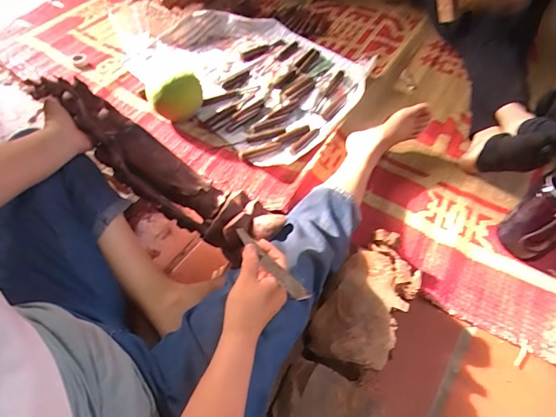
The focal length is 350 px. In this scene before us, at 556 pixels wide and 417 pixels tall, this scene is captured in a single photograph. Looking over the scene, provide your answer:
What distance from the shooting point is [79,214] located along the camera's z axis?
524 mm

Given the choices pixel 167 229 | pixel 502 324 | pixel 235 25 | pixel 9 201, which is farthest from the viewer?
pixel 235 25

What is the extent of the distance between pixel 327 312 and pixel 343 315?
1.01 inches

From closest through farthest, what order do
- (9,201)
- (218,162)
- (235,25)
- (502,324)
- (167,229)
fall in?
(9,201)
(502,324)
(167,229)
(218,162)
(235,25)

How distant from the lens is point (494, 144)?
2.454 ft

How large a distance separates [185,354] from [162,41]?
1.019 meters

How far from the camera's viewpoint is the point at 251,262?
0.464m

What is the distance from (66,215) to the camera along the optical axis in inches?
20.11

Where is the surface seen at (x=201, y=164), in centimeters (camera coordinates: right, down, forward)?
(-18.7, -10.7, 86.3)

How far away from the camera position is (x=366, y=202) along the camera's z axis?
779 millimetres

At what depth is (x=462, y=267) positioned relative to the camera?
68.4 cm

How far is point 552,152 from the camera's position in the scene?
0.654 m

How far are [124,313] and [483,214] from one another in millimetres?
712

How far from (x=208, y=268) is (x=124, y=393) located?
0.417 metres

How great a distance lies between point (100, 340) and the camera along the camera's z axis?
1.200 ft

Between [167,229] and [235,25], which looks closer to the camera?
[167,229]

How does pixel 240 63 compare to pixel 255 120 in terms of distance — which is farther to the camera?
pixel 240 63

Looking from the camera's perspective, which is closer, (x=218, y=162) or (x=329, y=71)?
(x=218, y=162)

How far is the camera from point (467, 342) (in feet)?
1.995

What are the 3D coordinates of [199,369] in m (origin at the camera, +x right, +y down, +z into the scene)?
(-0.088, 0.182, 0.398)

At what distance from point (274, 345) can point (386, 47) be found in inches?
38.46

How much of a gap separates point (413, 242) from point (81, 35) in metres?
1.215

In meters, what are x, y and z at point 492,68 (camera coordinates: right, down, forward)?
(0.526, -0.344, 0.871)
